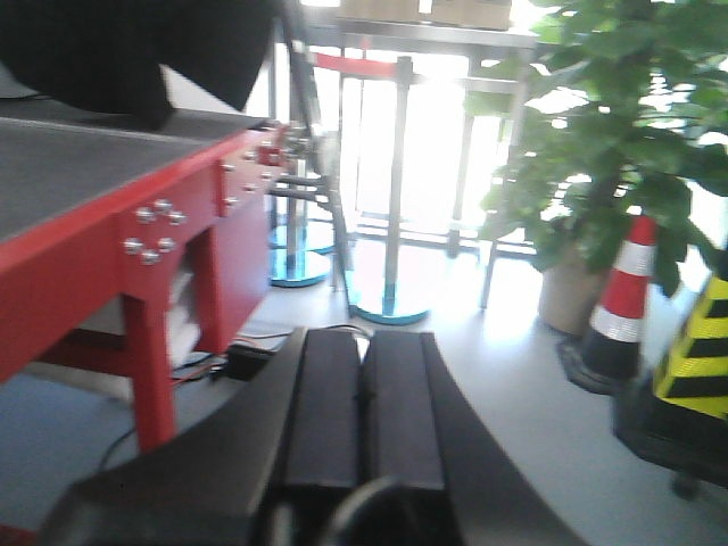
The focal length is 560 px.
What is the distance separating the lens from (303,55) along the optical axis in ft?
3.515

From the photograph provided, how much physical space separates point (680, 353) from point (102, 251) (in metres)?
1.288

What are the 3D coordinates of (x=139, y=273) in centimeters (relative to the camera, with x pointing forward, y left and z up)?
(67.0, 25.5, -3.4)

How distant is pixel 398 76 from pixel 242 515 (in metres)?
1.727

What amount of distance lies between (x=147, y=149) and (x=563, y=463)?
3.836 ft

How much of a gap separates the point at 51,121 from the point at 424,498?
3.588 feet

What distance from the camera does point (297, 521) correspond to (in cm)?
7.5

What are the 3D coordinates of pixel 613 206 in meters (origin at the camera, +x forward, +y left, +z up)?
(1.648, -0.761, 0.112)

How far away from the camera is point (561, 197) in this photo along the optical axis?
6.069ft

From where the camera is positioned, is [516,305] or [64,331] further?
[516,305]

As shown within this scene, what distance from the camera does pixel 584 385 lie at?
1.645 meters

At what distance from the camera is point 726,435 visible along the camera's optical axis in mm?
1346

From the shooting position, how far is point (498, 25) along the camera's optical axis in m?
1.717

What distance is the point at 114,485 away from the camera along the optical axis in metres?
0.064

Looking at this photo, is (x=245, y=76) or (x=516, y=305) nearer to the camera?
(x=245, y=76)

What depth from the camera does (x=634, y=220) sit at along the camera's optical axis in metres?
1.569

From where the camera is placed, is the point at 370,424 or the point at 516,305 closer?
the point at 370,424
